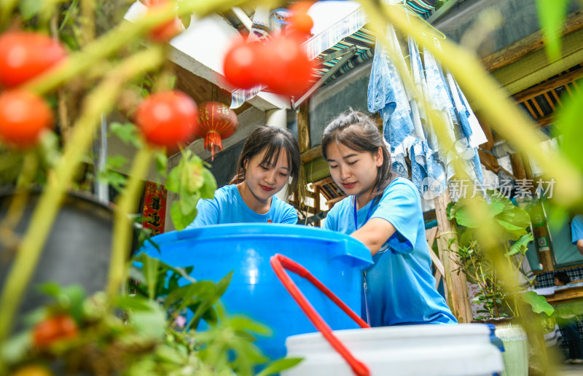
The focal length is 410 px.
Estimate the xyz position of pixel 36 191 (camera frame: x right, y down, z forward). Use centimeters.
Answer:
(-19, 0, 30)

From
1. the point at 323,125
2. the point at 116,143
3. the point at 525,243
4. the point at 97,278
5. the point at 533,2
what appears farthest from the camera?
the point at 116,143

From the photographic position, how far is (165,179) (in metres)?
0.46

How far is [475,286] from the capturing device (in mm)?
4418

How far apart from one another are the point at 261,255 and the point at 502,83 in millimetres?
2559

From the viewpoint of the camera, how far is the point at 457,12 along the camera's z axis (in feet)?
9.55

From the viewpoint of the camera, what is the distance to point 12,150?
0.97ft

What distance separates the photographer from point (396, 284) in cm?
135

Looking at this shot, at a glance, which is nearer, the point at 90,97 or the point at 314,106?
the point at 90,97

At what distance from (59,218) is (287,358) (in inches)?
9.0

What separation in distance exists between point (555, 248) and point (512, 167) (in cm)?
119

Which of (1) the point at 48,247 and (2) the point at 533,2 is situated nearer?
(1) the point at 48,247

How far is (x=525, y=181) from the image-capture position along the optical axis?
3.98 meters

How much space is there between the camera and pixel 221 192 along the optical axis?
5.47ft

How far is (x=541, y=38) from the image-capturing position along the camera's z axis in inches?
96.1

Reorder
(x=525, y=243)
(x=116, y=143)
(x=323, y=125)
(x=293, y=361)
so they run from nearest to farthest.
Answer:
(x=293, y=361) < (x=525, y=243) < (x=323, y=125) < (x=116, y=143)

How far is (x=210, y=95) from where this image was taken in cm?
452

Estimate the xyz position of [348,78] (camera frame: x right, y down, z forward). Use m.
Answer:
(0.51, -0.98, 3.62)

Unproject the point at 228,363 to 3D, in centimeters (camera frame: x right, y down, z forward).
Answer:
(-7, 19, 43)

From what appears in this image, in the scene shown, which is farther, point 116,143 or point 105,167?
point 116,143

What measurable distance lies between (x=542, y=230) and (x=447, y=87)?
335 centimetres

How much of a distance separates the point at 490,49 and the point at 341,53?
1.27 meters

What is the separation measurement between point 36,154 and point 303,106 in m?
3.83
